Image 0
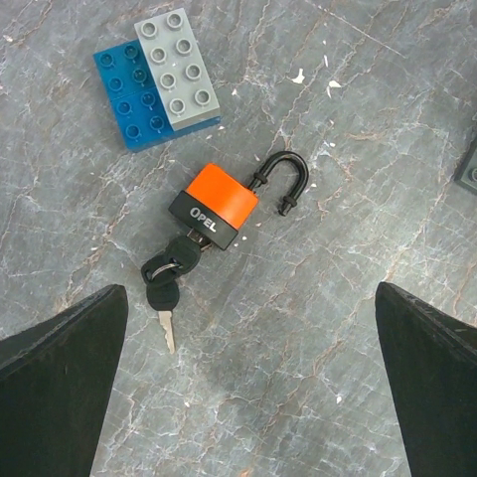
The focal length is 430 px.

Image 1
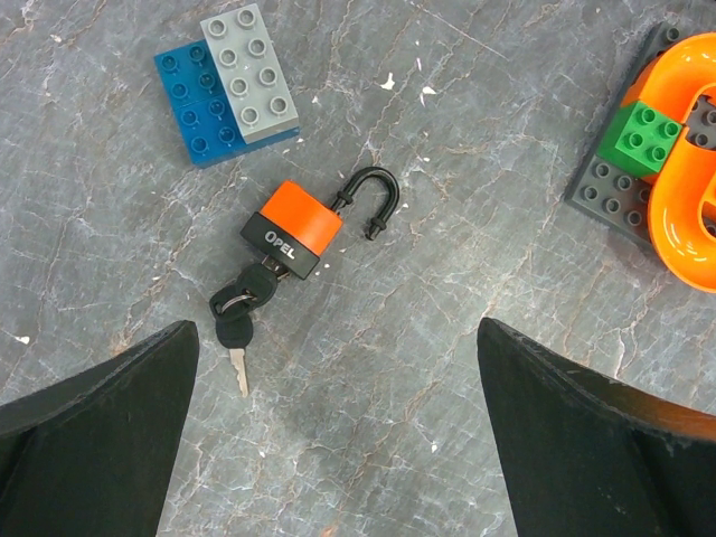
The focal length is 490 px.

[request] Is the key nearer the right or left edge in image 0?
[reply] left
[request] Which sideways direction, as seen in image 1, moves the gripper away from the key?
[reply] right
